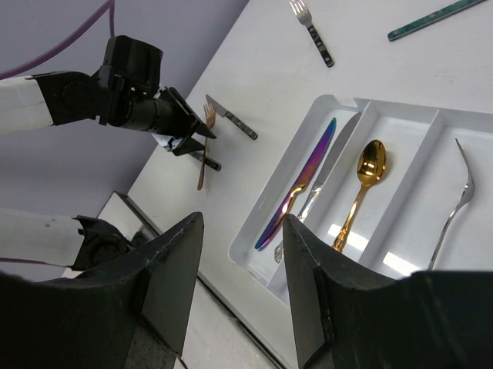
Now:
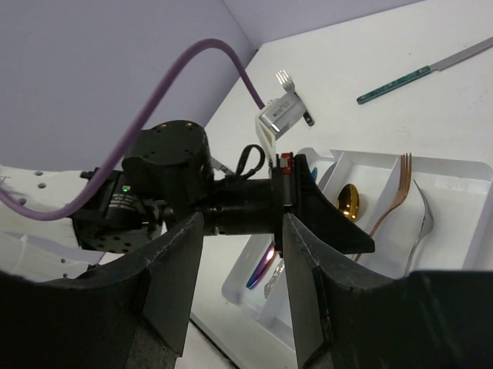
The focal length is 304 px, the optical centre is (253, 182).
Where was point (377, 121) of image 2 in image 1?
[412, 64]
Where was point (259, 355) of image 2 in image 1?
[269, 319]
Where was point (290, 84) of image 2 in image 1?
[306, 15]
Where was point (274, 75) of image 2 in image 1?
[287, 4]
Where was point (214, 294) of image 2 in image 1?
[221, 253]
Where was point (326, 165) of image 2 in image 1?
[348, 116]
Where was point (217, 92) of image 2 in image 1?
[220, 24]
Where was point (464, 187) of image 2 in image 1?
out of view
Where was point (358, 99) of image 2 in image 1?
[390, 35]
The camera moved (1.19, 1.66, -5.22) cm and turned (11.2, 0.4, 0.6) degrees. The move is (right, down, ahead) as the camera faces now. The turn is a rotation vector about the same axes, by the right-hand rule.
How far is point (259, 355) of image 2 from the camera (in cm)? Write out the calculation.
In image 1: (269, 319)
Lens distortion: small
Without the rotation = (269, 319) rotated by (-11.2, -0.4, -0.6) degrees = (271, 398)
Shift in y = 398 − 355 = 43 px
Pixels from centre = 398 − 182 = 216 px
Depth = (focal length × move down − pixels from centre × move ahead) ÷ shift = (304 × 1.66 − 216 × (-5.22)) ÷ 43 = (504.64 − (-1127.52)) ÷ 43 = 1632.16 ÷ 43 = 38.0 cm
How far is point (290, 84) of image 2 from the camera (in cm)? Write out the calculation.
In image 1: (306, 15)
Lens distortion: small
Without the rotation = (306, 15) rotated by (-11.2, -0.4, -0.6) degrees = (298, 85)
Shift in x = 298 − 290 = 8 px, too small to triangulate
Depth ≈ 67.9 cm
